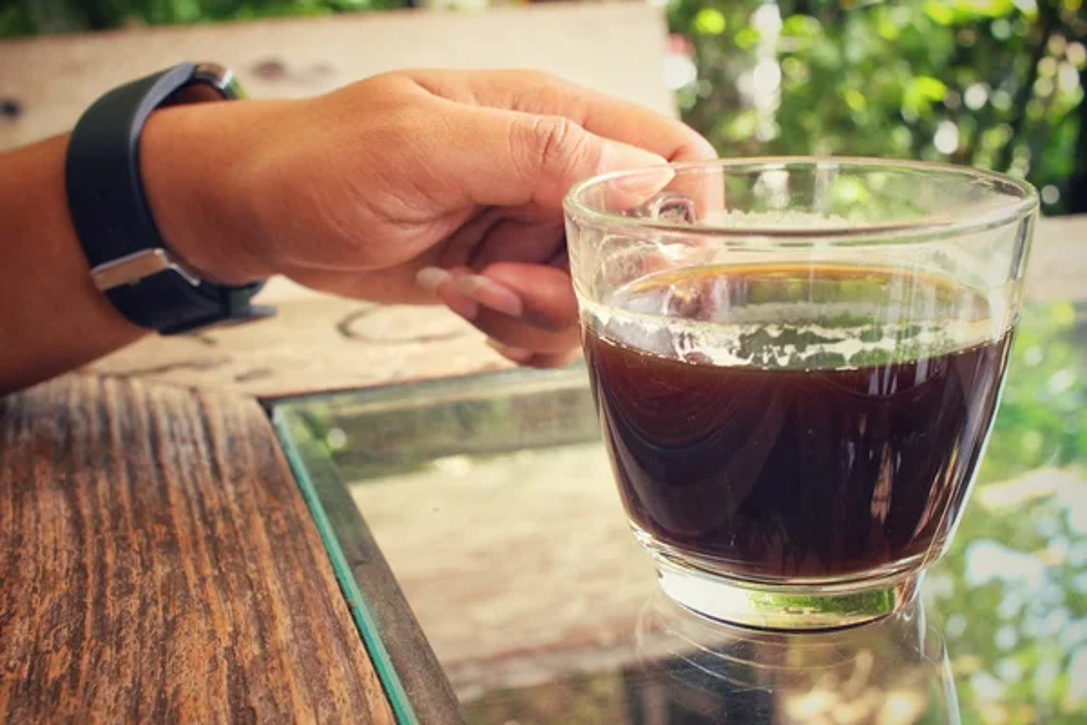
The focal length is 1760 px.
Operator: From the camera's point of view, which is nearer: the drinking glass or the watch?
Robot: The drinking glass
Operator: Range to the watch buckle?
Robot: 16.9 in
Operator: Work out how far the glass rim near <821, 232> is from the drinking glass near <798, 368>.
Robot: 1.0 in
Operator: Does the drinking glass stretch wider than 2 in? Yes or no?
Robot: Yes
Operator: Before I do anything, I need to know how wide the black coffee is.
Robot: 2.6 in
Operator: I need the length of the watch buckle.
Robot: 1.0 in
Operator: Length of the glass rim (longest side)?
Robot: 3.1 in
